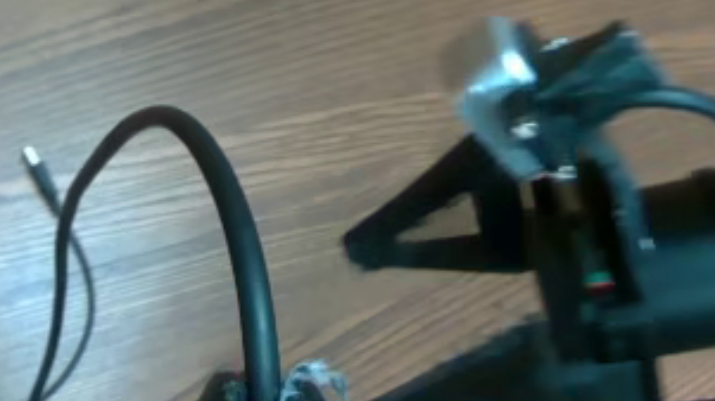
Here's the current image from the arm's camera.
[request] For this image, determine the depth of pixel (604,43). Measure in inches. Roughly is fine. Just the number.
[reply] 9
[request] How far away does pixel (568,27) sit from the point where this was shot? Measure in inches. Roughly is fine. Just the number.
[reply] 32
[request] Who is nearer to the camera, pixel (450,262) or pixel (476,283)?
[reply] pixel (450,262)
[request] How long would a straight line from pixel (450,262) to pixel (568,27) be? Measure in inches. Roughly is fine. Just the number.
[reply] 21
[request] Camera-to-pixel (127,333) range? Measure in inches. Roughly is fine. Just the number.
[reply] 21
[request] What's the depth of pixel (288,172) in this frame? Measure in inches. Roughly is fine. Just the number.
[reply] 24
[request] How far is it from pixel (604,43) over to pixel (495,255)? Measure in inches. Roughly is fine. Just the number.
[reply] 5
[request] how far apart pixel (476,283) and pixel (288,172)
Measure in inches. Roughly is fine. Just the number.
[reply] 7
